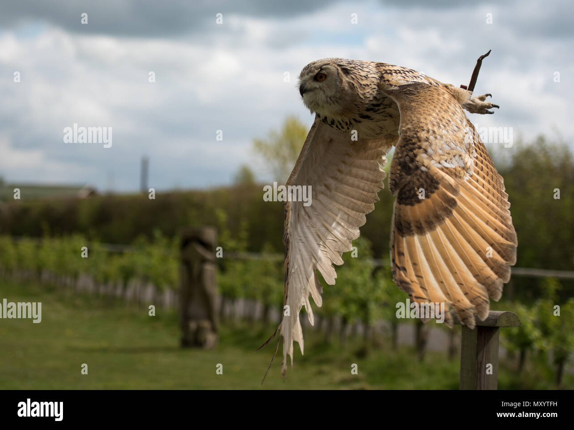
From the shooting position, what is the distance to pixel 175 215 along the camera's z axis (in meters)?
18.5

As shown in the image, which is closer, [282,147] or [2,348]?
[2,348]

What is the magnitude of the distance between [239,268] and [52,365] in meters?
3.74

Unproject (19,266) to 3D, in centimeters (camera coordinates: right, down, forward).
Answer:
(-959, 184, 2040)

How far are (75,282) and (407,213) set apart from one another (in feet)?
52.3

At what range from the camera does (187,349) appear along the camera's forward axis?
32.4ft

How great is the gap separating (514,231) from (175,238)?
42.0 feet

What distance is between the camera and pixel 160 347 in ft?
33.3

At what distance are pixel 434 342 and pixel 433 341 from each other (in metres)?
0.03

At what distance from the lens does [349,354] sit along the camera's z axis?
336 inches

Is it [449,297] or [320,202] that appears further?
[320,202]

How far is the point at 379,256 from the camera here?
39.8 ft

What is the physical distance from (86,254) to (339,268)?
30.0 feet

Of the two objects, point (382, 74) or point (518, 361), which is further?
point (518, 361)

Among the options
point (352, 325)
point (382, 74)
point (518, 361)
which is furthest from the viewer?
point (352, 325)

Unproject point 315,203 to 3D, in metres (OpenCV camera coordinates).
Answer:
(0.18, -0.07, 3.62)

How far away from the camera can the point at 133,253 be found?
14683 millimetres

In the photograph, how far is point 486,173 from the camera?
261cm

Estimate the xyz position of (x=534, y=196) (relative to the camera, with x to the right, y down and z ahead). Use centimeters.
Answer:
(406, -30, 932)

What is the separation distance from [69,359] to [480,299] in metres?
8.49

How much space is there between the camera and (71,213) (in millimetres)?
25226

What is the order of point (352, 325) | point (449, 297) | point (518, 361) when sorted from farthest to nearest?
point (352, 325) → point (518, 361) → point (449, 297)

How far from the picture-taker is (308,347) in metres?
9.15
